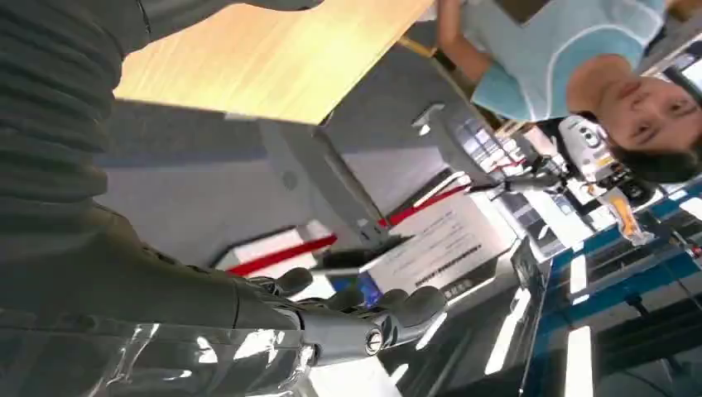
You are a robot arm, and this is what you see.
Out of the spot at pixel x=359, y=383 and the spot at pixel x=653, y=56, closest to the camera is the spot at pixel x=653, y=56.
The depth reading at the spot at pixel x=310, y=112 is 72 cm.
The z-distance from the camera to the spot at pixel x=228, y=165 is 222 cm.
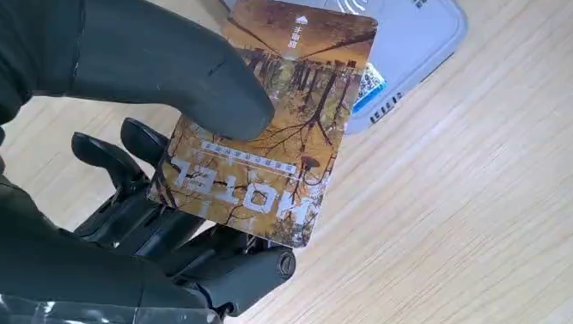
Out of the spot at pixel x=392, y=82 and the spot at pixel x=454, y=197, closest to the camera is the spot at pixel x=392, y=82.
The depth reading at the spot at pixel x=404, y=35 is 20 cm.
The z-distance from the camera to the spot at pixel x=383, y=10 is 19 cm.
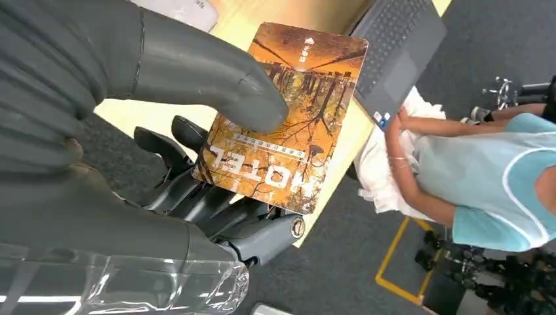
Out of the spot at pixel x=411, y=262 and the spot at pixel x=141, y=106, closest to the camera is the spot at pixel x=141, y=106.
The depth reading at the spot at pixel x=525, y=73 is 251 cm.
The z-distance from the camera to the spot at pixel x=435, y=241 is 224 cm.
